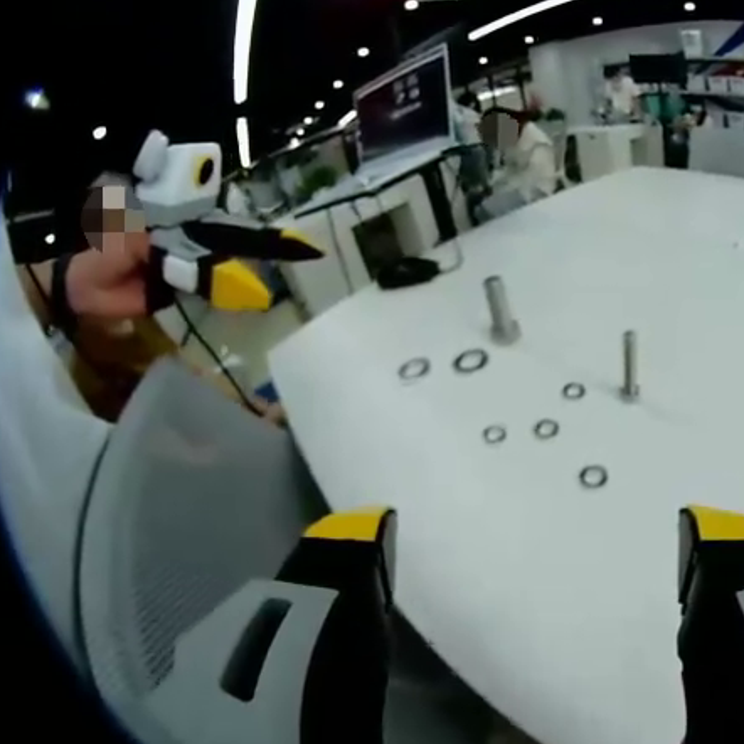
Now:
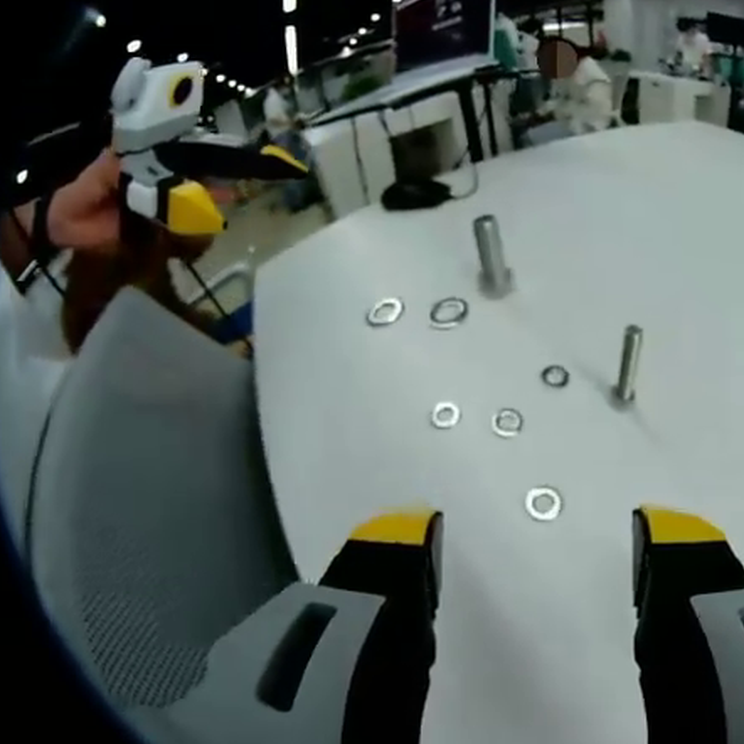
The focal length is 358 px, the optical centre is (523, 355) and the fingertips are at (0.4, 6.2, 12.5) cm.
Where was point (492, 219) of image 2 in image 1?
[498, 279]
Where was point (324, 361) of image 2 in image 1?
[366, 415]
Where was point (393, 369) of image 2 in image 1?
[435, 410]
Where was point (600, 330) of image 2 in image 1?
[600, 346]
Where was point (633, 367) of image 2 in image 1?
[635, 368]
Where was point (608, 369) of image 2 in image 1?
[614, 375]
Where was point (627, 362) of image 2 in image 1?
[629, 365]
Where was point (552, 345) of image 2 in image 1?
[565, 368]
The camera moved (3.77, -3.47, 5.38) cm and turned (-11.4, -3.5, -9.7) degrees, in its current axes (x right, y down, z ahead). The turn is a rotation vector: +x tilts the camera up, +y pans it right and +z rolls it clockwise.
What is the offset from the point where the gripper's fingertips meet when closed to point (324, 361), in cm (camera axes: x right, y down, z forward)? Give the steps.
In image 1: (366, 415)
Lens distortion: too large to triangulate
Estimated depth: about 27.1 cm
Right of the camera: about -17.0 cm
Down from the camera: about 0.5 cm
From the fingertips = (right, down, depth) - fingertips = (-17.0, 0.5, 27.1) - (0.4, 6.2, 12.5) = (-17.4, -5.7, 14.6) cm
Between the fingers? no
